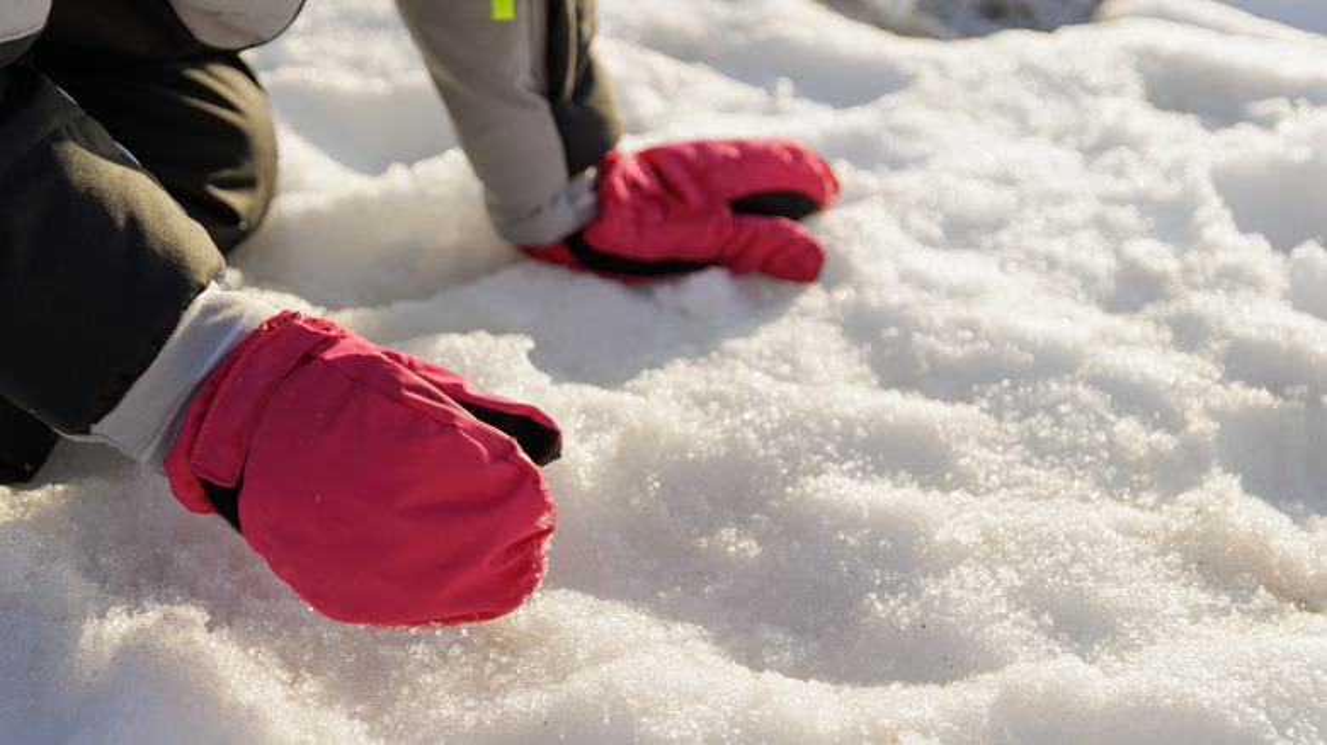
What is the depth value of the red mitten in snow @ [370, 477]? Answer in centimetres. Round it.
64 cm
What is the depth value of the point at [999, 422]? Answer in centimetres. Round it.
82 cm
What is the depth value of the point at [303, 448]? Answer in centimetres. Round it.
65 cm
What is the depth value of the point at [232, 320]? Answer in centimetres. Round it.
67 cm
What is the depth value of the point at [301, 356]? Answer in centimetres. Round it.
67 cm
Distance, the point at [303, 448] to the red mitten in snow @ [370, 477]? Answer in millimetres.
32 mm
